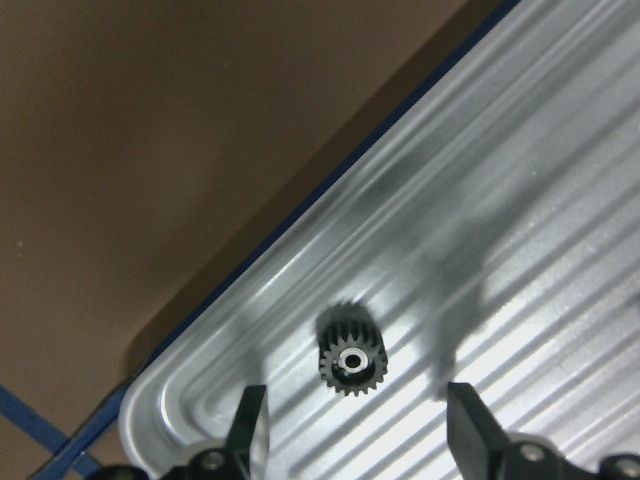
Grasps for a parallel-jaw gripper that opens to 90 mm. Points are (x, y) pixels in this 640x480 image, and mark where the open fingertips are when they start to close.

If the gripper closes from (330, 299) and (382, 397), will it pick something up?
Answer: Yes

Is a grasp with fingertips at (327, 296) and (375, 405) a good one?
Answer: Yes

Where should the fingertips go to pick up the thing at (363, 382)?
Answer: [[285, 353], [418, 351]]

